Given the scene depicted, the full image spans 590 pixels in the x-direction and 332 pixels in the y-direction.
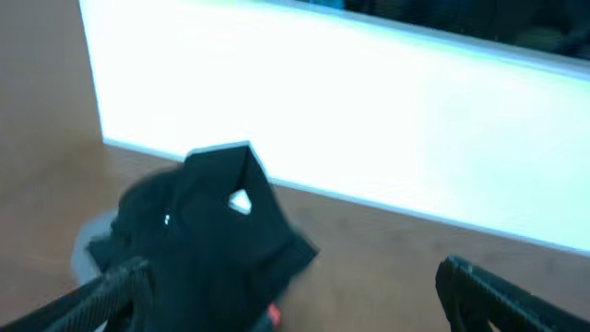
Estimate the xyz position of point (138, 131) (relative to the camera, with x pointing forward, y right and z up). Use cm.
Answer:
(72.2, -38.4, 8.5)

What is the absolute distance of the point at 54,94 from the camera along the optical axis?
58.9 centimetres

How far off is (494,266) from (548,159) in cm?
24.6

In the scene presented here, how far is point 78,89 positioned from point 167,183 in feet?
1.606

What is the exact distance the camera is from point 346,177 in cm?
69.3

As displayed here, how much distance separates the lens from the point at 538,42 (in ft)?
1.733

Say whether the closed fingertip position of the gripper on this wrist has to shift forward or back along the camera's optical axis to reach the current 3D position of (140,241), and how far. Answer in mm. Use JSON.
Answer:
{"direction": "forward", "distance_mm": 186}

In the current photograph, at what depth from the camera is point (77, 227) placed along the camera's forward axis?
1.641ft

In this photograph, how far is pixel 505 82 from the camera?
548 mm

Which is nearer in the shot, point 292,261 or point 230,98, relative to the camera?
point 292,261

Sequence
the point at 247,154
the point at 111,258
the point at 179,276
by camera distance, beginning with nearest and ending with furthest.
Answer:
1. the point at 179,276
2. the point at 111,258
3. the point at 247,154

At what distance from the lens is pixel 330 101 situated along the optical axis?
2.014ft

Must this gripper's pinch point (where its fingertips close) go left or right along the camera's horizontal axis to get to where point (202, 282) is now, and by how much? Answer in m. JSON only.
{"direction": "left", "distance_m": 0.090}

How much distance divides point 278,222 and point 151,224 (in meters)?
0.149

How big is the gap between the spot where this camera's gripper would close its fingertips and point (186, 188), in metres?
0.266

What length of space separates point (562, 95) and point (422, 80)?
25.2 centimetres

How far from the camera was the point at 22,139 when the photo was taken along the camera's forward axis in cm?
55.1

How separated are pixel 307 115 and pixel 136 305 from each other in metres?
0.573

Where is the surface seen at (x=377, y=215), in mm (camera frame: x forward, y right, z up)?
(681, 182, -111)

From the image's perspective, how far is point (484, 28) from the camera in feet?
1.741

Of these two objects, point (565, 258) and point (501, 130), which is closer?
point (501, 130)

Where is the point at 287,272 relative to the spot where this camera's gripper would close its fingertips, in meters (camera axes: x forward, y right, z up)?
(0.267, -0.011, -0.094)

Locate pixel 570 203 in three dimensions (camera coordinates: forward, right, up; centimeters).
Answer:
(64.2, 59.1, -8.0)

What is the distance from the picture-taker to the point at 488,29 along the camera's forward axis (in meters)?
0.531

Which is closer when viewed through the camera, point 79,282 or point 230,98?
point 79,282

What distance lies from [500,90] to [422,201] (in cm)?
27.7

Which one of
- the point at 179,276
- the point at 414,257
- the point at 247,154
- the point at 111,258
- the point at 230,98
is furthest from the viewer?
the point at 230,98
